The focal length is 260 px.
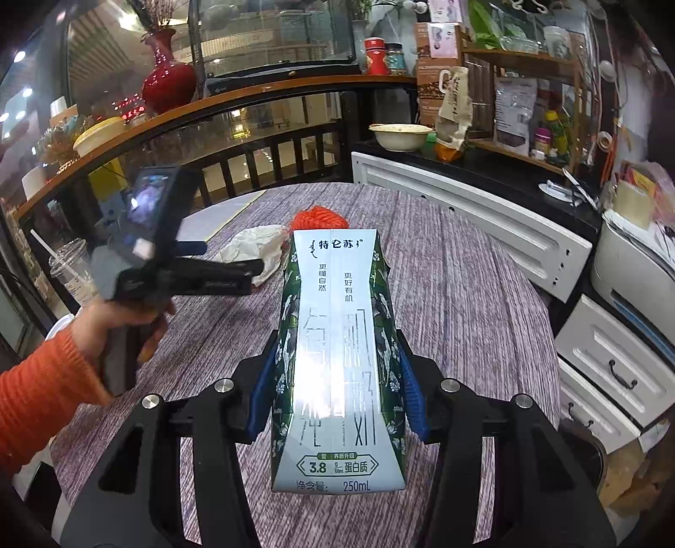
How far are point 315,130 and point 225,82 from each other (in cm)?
82.5

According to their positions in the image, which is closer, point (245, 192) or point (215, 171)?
point (215, 171)

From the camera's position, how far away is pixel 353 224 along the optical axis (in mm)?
429

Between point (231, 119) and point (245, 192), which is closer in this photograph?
point (231, 119)

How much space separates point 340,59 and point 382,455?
110.8cm

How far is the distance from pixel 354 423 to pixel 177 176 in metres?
0.194

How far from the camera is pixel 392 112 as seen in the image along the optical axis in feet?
3.615

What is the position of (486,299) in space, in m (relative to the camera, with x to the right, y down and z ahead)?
(0.170, 0.031, 0.265)

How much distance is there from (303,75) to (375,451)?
0.970 meters

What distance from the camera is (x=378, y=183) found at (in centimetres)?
79.7

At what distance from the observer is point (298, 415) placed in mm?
79

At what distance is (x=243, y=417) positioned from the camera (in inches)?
2.62

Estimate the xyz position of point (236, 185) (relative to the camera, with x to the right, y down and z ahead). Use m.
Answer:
(-0.560, -0.477, 1.282)

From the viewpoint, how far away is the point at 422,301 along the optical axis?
0.279m

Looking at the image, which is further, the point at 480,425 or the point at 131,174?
the point at 131,174

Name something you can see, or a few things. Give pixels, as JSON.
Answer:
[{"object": "orange knit sleeve", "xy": [38, 405]}]

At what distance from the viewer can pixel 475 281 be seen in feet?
0.954

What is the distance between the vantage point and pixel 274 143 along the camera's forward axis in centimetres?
126.0
